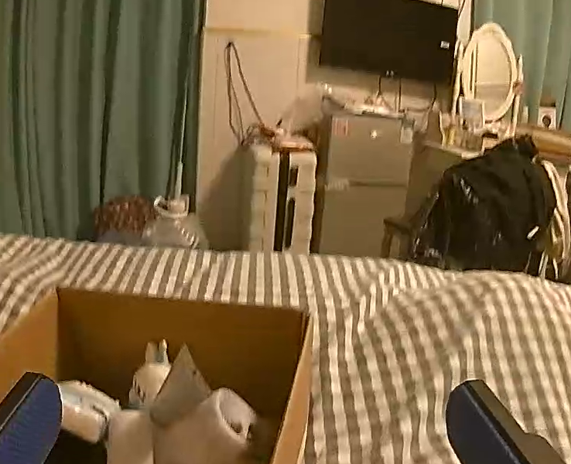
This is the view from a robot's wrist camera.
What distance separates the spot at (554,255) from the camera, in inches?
It's about 59.2 inches away.
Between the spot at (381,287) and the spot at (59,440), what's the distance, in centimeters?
It comes to 38.3 centimeters.
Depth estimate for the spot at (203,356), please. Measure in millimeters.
That's 372 millimeters.
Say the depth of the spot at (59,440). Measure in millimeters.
The camera is 276 millimeters from the spot at (59,440).
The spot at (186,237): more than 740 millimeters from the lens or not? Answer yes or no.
Yes.
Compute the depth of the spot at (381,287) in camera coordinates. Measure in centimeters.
The spot at (381,287) sits about 54.2 centimeters away.
